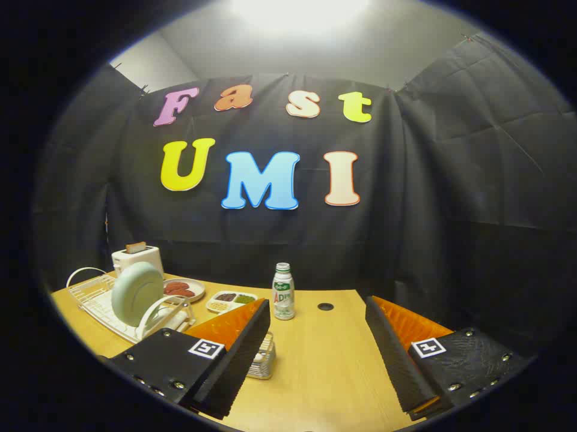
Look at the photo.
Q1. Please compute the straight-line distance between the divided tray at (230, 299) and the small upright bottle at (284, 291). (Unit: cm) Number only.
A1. 23

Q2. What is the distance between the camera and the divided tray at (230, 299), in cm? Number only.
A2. 58

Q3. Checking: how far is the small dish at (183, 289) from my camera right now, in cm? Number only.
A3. 61

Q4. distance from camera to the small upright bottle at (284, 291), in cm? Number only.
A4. 48

